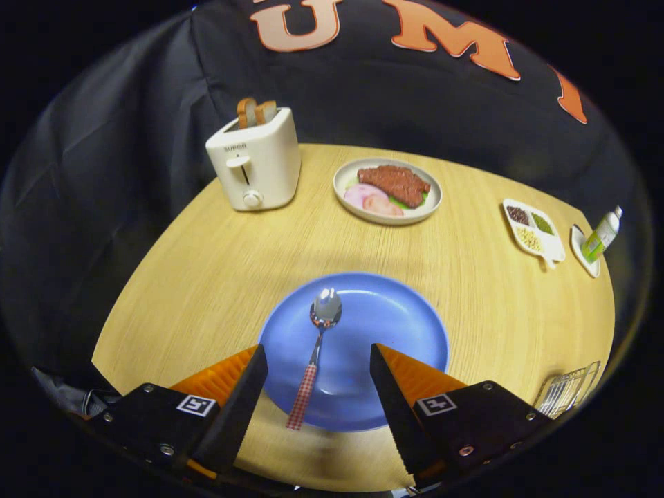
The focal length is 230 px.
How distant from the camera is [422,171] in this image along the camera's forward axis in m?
0.428

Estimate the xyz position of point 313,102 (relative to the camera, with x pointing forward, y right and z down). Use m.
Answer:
(0.554, -0.048, -0.518)

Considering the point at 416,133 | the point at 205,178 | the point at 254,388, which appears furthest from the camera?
the point at 205,178

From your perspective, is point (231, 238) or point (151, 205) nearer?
point (231, 238)

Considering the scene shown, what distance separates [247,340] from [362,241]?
0.746ft

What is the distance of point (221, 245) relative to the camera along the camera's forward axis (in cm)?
35.0

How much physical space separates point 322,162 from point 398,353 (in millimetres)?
521

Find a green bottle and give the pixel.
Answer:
(602,235)

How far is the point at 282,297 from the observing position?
28.2cm

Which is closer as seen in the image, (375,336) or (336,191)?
(375,336)

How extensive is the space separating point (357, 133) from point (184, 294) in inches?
25.93

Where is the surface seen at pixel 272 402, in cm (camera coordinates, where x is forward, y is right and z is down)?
(19.4, -6.6, 20.1)

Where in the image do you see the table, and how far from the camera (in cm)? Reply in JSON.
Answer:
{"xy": [204, 277], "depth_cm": 30.9}

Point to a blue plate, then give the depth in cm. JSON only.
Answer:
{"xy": [398, 325], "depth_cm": 24.1}

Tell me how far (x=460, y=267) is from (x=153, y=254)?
0.540 meters

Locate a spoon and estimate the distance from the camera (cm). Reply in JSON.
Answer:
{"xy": [317, 346], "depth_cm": 22.4}

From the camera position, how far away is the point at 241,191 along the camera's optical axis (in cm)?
35.7

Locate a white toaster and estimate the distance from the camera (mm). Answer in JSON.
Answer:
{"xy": [254, 162], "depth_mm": 312}

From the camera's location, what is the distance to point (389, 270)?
0.303 metres

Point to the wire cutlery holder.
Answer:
[567,391]

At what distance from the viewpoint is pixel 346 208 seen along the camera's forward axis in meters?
0.398

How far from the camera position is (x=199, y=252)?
0.343 meters

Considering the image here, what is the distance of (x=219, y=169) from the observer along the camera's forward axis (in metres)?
0.314
